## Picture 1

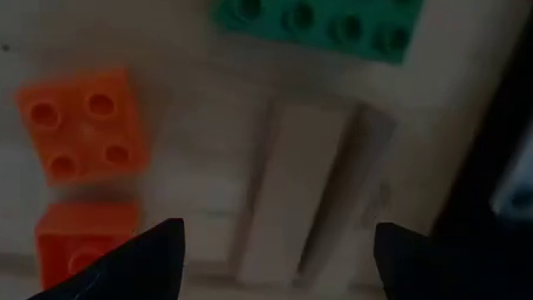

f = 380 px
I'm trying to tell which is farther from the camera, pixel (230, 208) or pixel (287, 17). pixel (230, 208)
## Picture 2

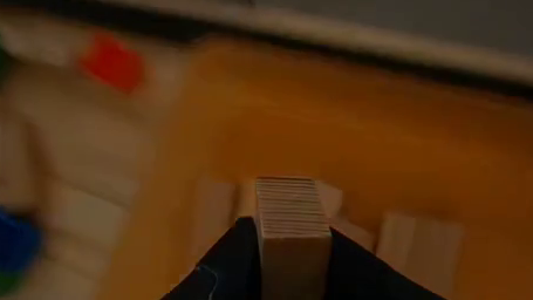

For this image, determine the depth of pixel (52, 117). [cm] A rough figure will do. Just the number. 30
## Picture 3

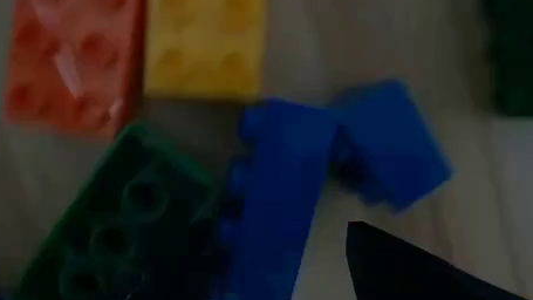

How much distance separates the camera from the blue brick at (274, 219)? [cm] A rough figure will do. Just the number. 10
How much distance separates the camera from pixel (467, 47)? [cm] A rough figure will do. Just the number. 14
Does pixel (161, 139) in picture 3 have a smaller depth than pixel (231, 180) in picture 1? Yes.
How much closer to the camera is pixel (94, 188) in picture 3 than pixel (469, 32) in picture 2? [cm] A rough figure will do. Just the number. 15
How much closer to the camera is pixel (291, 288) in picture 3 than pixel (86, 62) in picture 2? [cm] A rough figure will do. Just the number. 18
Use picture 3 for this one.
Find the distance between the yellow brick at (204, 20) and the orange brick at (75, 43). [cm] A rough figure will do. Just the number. 4
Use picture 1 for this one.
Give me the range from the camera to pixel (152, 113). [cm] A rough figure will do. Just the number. 13
